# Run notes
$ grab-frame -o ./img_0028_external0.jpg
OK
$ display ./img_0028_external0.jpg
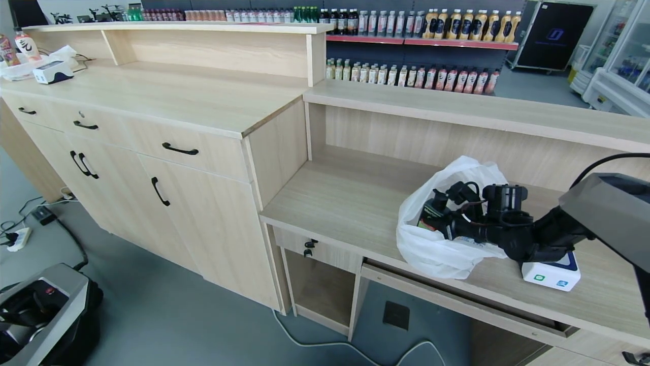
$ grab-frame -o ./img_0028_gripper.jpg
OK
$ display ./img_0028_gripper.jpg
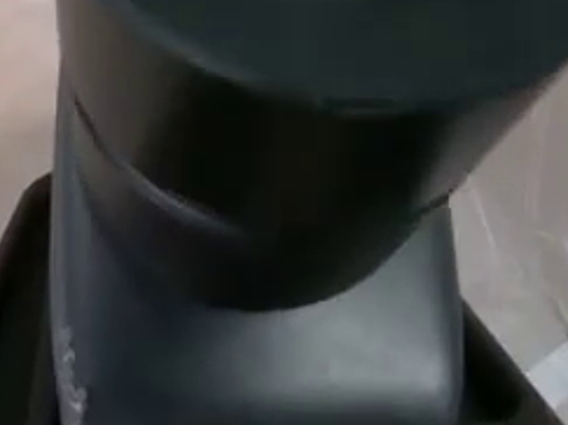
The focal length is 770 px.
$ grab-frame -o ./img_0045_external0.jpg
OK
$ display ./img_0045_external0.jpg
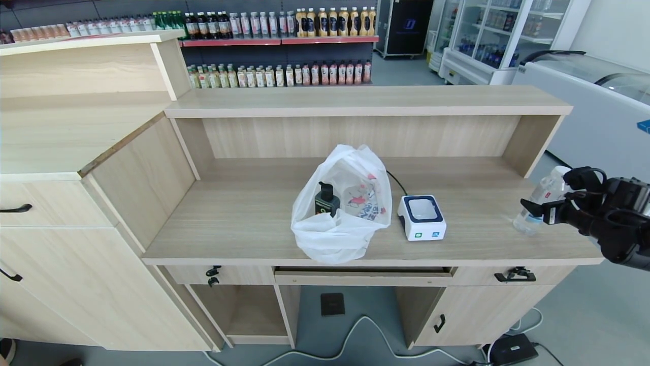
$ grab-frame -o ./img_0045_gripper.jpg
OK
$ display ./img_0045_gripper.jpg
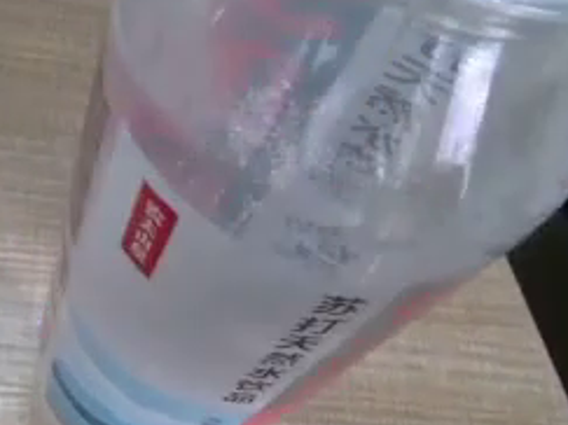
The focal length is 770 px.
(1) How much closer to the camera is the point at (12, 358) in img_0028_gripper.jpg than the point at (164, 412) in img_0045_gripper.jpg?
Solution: 42mm.
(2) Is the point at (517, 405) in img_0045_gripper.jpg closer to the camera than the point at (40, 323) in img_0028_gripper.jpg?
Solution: No.
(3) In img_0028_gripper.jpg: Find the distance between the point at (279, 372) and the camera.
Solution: Roughly 68mm.
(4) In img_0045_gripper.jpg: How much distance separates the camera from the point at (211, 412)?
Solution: Roughly 127mm.
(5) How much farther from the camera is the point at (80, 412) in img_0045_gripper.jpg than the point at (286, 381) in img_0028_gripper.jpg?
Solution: 77mm.
